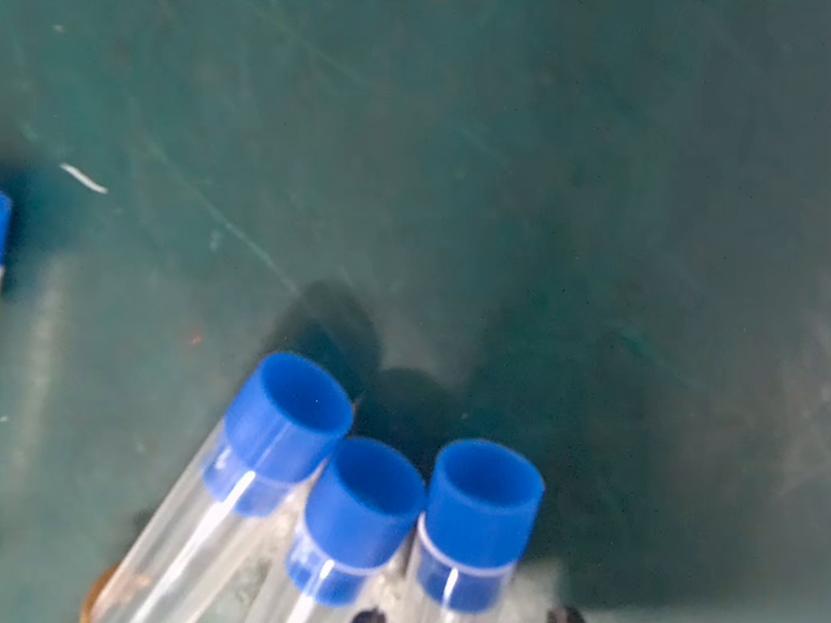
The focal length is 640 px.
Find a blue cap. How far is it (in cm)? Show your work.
Location: (488, 484)
Edge pixels: (430, 490), (534, 521)
Apparent span = sqrt((534 - 430)^2 + (521 - 490)^2) = 109 px
Actual span ≈ 1.5 cm
Depth = focal length * actual span / apparent span = 640 * 1.5 / 109 = 8.8 cm
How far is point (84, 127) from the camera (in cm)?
9.6
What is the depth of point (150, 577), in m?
0.111
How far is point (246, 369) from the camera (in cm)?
10.2
